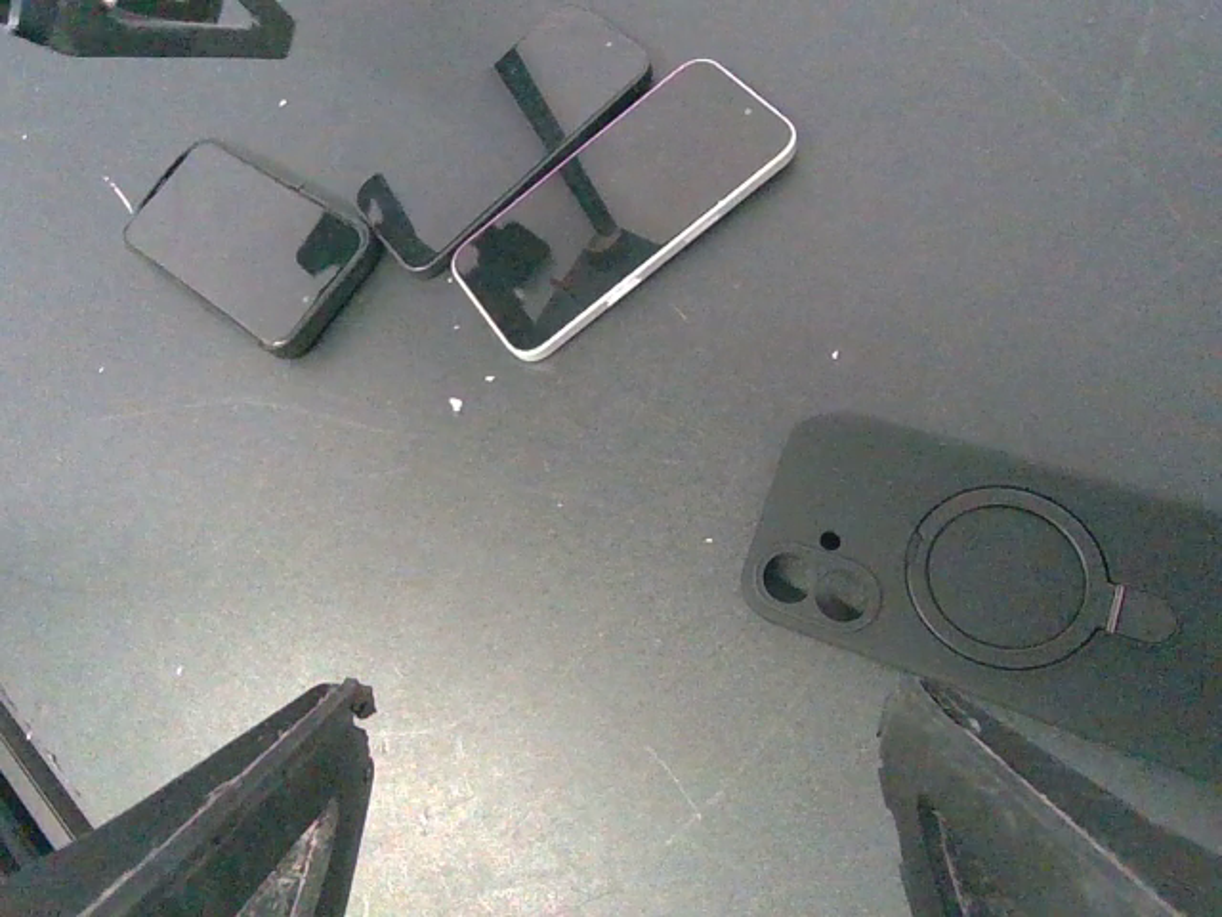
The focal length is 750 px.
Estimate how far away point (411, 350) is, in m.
0.33
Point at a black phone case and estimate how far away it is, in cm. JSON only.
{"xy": [1054, 593], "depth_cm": 23.2}
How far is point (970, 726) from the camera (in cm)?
7.6
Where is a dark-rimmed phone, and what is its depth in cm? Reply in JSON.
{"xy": [575, 71], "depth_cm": 35.2}
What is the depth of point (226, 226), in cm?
39.1
